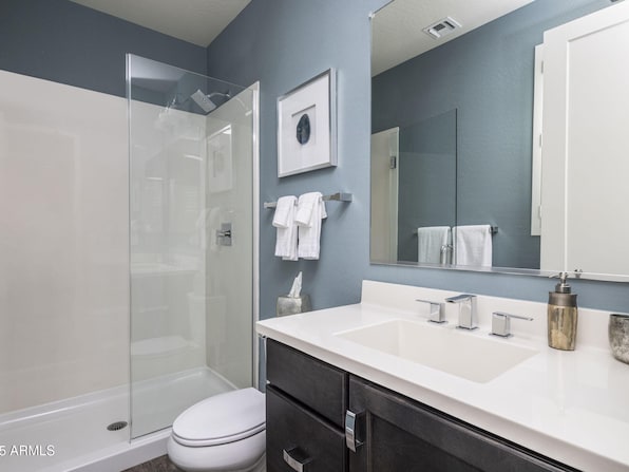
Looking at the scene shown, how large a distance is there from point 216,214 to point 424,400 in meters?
1.85

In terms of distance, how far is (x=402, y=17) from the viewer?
1.27 m

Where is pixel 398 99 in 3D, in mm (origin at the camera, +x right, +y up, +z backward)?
(319, 519, -1296)

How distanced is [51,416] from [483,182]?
2661mm

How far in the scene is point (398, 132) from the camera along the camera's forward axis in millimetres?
1303

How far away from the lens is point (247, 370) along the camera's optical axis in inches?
85.8

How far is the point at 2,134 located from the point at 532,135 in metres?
2.68

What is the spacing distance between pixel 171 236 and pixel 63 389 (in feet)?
3.99

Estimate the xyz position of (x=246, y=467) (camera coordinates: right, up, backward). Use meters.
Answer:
(-0.25, -0.85, -1.24)

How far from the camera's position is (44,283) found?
2.12m

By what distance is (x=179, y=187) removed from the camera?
2.10 meters

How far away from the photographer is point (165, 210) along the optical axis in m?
2.04

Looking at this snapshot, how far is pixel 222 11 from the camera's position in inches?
88.4

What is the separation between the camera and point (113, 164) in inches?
92.1

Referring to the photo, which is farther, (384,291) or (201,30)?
(201,30)

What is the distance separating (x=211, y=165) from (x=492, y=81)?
5.53 ft

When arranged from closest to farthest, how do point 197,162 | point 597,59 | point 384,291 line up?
point 597,59, point 384,291, point 197,162

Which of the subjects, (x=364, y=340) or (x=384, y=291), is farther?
(x=384, y=291)

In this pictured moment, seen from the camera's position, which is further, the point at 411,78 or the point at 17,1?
the point at 17,1

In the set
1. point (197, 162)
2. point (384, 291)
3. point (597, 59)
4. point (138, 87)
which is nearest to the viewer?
point (597, 59)

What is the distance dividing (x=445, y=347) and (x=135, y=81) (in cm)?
190

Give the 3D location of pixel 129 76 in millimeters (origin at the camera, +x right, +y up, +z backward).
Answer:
(-943, 810, -1717)

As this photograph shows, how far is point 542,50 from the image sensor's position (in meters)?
0.93
